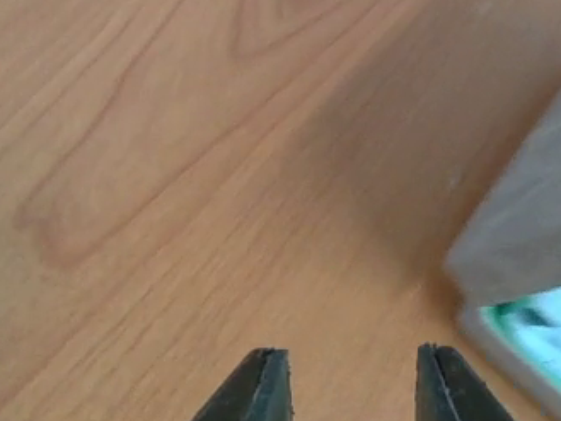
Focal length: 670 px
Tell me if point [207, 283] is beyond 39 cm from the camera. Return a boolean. false
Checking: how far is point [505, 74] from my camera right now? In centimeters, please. 26.4 cm
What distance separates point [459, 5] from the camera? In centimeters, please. 27.3 cm
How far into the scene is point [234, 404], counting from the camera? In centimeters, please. 7.8 cm
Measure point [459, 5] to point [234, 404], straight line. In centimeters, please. 23.7 cm
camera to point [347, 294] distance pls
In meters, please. 0.209 m
